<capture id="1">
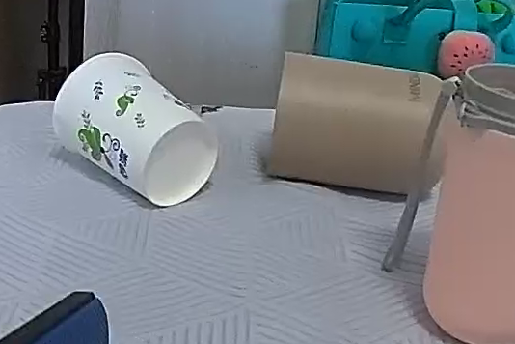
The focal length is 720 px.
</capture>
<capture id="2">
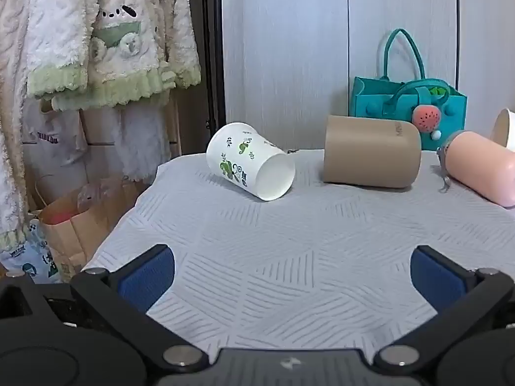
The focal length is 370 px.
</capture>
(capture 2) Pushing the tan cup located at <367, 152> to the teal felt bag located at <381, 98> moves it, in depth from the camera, farther
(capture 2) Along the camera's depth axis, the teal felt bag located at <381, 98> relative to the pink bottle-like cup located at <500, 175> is farther.
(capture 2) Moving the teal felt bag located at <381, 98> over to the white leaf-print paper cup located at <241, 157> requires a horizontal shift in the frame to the left.
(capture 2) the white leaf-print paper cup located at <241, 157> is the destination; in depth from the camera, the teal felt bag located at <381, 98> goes closer
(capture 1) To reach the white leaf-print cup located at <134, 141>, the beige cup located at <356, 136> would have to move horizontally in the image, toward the left.
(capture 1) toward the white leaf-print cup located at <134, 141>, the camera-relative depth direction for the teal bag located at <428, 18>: closer
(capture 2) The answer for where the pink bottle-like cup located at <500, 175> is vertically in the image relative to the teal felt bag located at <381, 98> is down.
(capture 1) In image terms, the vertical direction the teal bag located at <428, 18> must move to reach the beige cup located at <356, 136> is down.
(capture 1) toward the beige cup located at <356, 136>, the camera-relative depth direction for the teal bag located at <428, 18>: closer
